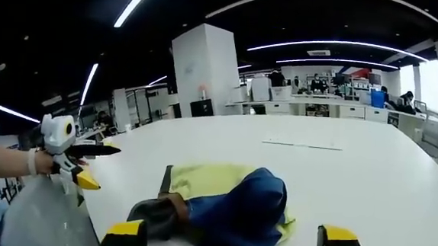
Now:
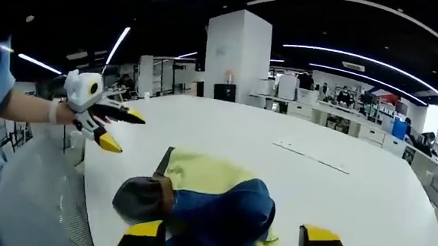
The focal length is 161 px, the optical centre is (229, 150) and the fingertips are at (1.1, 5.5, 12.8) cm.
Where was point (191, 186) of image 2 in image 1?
[200, 192]
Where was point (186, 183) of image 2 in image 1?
[194, 192]
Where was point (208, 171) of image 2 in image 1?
[213, 175]
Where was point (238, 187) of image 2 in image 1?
[245, 179]
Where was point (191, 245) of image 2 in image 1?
out of view
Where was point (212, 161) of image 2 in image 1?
[214, 166]
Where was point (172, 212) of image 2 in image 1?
[190, 221]
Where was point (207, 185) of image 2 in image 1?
[216, 187]
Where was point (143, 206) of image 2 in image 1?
[158, 223]
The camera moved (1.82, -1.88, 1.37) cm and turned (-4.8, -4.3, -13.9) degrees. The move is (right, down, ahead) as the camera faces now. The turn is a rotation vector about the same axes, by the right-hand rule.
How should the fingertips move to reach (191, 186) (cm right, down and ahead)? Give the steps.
Same point in image 1: (200, 192)
Lens distortion: small
With the camera's turn undone = (200, 192) rotated by (4.8, 4.3, 13.9) degrees = (205, 171)
Parallax in y = 171 − 186 = -15 px
Pixels from centre = 171 − 150 = 21 px
Depth = (focal length × move down − pixels from centre × move ahead) ÷ parallax = (161 × (-1.88) − 21 × 1.37) ÷ (-15) = (-302.68 − 28.77) ÷ (-15) = -331.45 ÷ (-15) = 22.1 cm
Right of the camera ≈ -5.3 cm
Down from the camera ≈ 5.1 cm
Offset = (right, down, depth) − fingertips = (-5.3, 5.1, 22.1) − (1.1, 5.5, 12.8) = (-6.4, -0.4, 9.3) cm
Would closing now pinch that exact spot? no
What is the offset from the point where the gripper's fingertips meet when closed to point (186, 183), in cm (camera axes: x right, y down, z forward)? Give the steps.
Same point in image 1: (194, 192)
Lens distortion: small
With the camera's turn undone = (194, 192) rotated by (4.8, 4.3, 13.9) degrees = (200, 170)
Parallax in x = 200 − 186 = 14 px
Pixels from centre = 200 − 229 = -29 px
Depth = (focal length × move right − pixels from centre × move ahead) ÷ parallax = (161 × 1.82 − (-29) × 1.37) ÷ 14 = (293.02 − (-39.73)) ÷ 14 = 332.75 ÷ 14 = 23.8 cm
Right of the camera ≈ -6.6 cm
Down from the camera ≈ 5.1 cm
Offset = (right, down, depth) − fingertips = (-6.6, 5.1, 23.8) − (1.1, 5.5, 12.8) = (-7.7, -0.4, 11.0) cm
Would closing now pinch that exact spot? no
